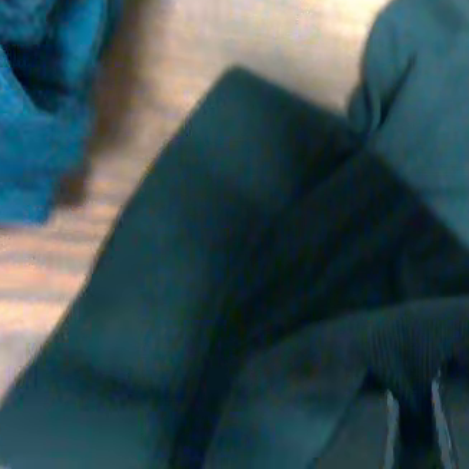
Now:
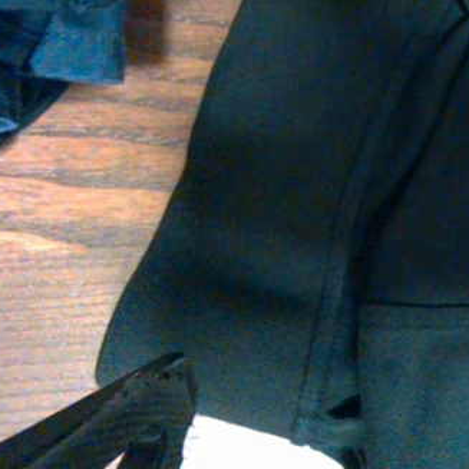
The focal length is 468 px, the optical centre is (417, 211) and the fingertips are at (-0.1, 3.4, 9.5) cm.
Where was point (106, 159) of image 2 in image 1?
[19, 280]
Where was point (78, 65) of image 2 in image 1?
[12, 213]
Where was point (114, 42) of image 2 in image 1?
[46, 197]
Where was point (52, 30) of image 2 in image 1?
[0, 191]
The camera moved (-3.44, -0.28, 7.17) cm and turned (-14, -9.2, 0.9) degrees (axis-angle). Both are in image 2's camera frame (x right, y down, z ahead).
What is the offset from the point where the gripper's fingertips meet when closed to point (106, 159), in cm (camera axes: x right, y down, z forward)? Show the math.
Match in image 1: (19, 280)
Lens distortion: small, but there's too little parallax to triangulate reliably
Estimated depth ≈ 15.7 cm
Right of the camera ≈ -10.6 cm
Down from the camera ≈ -1.8 cm
Offset = (right, down, depth) − fingertips = (-10.6, -1.8, 15.7) − (-0.1, 3.4, 9.5) = (-10.5, -5.2, 6.2) cm
Would closing now pinch that exact spot? no
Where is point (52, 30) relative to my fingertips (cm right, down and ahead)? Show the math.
Match in image 1: (0, 191)
Lens distortion: small
Corrected for the turn = (0, 191) rotated by (14, 9.2, -0.9) degrees = (106, 88)
Shift in y = 88 − 30 = 58 px
Pixels from centre = 88 − 211 = -123 px
Depth = (focal length × move down − pixels from centre × move ahead) ÷ shift = (468 × (-0.28) − (-123) × 7.17) ÷ 58 = (-131.04 − (-881.91)) ÷ 58 = 750.87 ÷ 58 = 12.9 cm
Right of the camera ≈ -10.2 cm
Down from the camera ≈ -5.1 cm
Offset = (right, down, depth) − fingertips = (-10.2, -5.1, 12.9) − (-0.1, 3.4, 9.5) = (-10.1, -8.5, 3.4) cm
Would closing now pinch that exact spot? no
